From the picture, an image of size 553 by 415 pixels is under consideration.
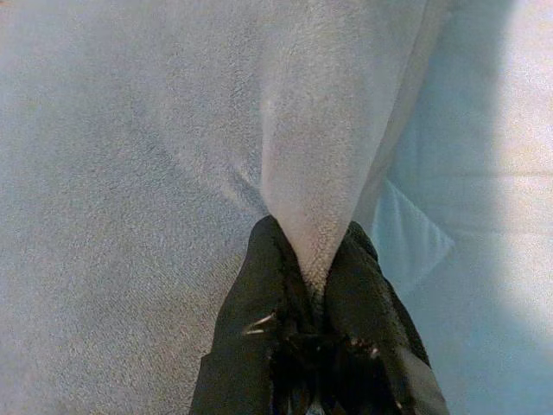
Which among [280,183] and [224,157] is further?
[224,157]

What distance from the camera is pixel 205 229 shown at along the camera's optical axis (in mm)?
106

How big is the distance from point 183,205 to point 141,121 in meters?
0.037

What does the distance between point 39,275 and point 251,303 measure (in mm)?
87

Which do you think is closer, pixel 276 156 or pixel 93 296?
pixel 276 156

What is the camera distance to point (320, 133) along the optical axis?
75mm

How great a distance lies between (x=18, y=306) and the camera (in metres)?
0.114

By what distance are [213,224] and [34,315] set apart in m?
0.062

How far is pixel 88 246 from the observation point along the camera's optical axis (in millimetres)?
112

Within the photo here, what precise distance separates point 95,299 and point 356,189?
83 millimetres

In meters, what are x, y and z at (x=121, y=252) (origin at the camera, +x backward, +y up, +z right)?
(-0.109, -0.014, -0.046)

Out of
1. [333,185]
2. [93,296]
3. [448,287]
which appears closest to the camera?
[333,185]

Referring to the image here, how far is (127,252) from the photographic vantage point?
0.109 metres

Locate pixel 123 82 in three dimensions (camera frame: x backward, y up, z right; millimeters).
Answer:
(-131, 46, -55)

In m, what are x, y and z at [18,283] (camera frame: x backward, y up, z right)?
(-0.117, -0.025, -0.083)

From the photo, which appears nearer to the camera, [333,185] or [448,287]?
[333,185]

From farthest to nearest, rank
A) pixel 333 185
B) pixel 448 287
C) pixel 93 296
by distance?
pixel 448 287 → pixel 93 296 → pixel 333 185

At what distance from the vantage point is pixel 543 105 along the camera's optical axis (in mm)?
160

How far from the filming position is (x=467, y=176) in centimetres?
16.8

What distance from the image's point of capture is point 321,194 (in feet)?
0.238

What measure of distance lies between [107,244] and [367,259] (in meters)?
0.081

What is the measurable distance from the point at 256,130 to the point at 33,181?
0.274 ft

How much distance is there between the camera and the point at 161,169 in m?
0.116
